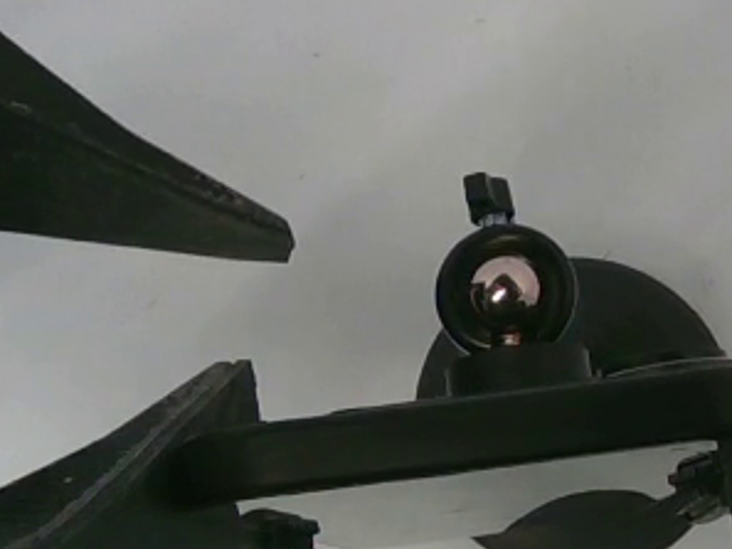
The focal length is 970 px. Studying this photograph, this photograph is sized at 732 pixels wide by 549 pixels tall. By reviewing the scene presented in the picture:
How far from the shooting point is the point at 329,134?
40.8 centimetres

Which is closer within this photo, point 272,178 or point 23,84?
point 23,84

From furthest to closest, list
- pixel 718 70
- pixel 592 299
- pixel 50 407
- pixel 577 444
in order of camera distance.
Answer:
pixel 50 407 → pixel 718 70 → pixel 592 299 → pixel 577 444

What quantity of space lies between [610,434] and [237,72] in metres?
0.35

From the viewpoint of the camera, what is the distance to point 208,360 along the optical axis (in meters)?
0.39

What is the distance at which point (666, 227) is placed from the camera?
357 millimetres

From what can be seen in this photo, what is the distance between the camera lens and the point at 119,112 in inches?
17.26

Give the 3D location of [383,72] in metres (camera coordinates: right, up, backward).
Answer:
(0.008, 0.085, -0.410)

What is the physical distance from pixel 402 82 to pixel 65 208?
21.9 cm

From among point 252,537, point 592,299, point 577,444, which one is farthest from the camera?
point 592,299

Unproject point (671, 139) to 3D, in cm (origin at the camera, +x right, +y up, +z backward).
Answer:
(12.0, 5.3, -36.7)

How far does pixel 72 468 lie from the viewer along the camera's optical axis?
0.11 m

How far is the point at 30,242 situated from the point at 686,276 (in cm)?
27.3

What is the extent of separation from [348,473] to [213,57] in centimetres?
35.0

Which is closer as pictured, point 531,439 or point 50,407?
point 531,439

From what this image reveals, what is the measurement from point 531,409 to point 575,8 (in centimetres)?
31.9

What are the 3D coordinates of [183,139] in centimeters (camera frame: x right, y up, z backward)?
(-7.6, 5.8, -42.5)

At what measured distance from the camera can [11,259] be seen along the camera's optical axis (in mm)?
430

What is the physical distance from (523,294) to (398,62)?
0.24 m

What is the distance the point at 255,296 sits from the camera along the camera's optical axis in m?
0.39

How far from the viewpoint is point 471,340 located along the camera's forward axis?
0.19 m

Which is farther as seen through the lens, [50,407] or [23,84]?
[50,407]

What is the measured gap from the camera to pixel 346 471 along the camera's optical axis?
11.1 cm
